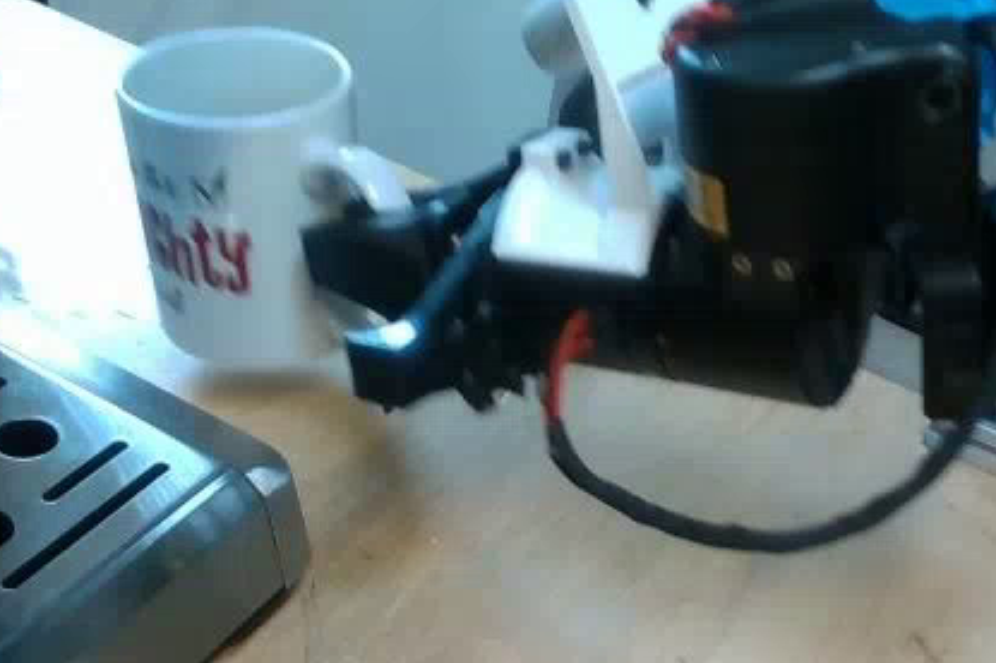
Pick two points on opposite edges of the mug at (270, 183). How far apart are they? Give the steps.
Real size ~ 12.1 cm
Opposite edges: (240, 29), (305, 364)
Apparent size = sqrt((305 - 240)**2 + (364 - 29)**2) = 341 px
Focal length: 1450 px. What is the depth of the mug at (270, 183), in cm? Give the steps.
Distance from the camera = focal length * real size / apparent size = 1450 * 12.1 / 341 = 51.5 cm
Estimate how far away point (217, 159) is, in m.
0.48
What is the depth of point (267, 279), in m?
0.51
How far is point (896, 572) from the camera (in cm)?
55.6
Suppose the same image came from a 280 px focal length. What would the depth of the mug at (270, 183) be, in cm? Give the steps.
Distance from the camera = focal length * real size / apparent size = 280 * 12.1 / 341 = 9.9 cm
